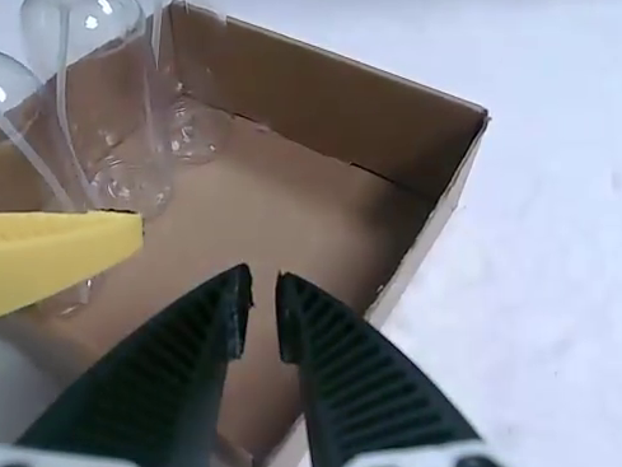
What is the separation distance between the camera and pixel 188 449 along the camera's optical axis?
0.315 ft

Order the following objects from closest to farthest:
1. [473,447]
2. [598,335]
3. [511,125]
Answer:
[473,447], [598,335], [511,125]

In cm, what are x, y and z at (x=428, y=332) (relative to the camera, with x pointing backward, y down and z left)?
(-23.0, 3.9, -4.6)

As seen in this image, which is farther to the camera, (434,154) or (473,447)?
(434,154)

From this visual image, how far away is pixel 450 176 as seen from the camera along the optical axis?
0.851 feet

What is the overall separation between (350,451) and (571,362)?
16.8 centimetres

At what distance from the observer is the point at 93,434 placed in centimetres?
8.6

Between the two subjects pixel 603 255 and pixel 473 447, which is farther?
pixel 603 255

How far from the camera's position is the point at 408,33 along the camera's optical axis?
0.388 m

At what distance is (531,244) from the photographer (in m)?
0.264

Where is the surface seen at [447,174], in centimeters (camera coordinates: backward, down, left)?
(-26.0, -2.6, -6.1)

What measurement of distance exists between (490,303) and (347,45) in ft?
0.680

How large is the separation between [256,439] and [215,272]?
0.241ft

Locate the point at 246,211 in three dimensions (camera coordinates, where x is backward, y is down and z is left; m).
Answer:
(-0.266, -0.010, 0.030)

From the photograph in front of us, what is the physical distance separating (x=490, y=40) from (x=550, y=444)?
0.909ft

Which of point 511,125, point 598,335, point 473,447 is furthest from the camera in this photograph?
point 511,125

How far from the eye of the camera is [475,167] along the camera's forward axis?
299 millimetres

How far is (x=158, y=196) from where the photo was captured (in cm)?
26.3

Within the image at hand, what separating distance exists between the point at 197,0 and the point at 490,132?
174 millimetres

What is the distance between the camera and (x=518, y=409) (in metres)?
0.210

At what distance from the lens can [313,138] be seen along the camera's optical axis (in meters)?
0.290

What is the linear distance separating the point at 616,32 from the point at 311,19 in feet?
0.697

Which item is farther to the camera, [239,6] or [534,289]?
[239,6]
